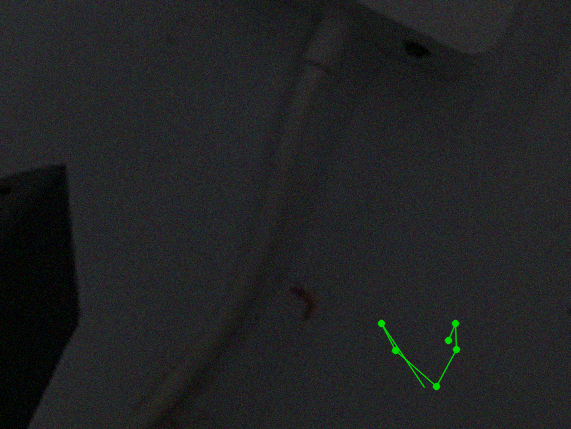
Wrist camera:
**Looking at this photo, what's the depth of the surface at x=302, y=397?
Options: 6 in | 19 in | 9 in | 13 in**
9 in

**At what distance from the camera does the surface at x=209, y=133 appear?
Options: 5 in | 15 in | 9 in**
9 in

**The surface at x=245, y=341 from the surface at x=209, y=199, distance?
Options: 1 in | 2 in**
2 in

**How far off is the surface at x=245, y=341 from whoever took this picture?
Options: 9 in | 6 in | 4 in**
9 in

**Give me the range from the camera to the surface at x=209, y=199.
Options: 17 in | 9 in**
9 in

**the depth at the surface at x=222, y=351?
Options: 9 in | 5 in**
9 in

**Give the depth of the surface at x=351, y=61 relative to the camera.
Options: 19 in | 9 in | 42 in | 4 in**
9 in

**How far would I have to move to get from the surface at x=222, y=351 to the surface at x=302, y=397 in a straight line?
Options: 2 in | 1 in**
1 in

